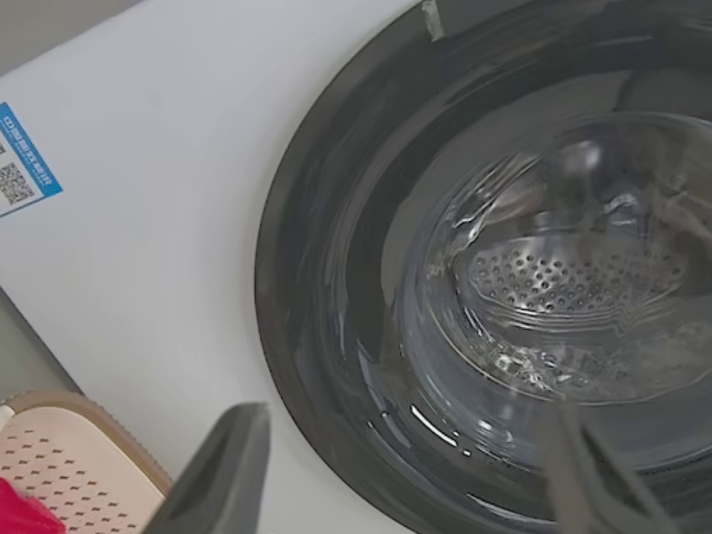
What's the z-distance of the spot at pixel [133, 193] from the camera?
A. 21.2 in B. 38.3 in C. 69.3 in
A
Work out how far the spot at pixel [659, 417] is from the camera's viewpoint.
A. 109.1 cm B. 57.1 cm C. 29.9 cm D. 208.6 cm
B
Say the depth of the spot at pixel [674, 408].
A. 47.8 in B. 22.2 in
B
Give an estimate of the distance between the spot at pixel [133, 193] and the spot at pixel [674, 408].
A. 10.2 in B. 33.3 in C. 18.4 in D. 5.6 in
C
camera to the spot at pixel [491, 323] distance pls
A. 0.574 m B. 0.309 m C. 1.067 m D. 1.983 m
A
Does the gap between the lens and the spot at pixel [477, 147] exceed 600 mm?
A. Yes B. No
B
